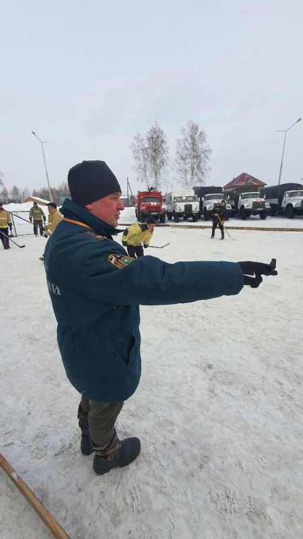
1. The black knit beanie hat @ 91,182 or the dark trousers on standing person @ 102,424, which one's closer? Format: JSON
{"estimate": "black knit beanie hat"}
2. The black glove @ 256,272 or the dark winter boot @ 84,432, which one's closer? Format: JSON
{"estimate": "black glove"}
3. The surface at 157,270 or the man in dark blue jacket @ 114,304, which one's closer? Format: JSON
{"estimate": "surface at 157,270"}
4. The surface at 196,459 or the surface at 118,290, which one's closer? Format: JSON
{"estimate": "surface at 118,290"}
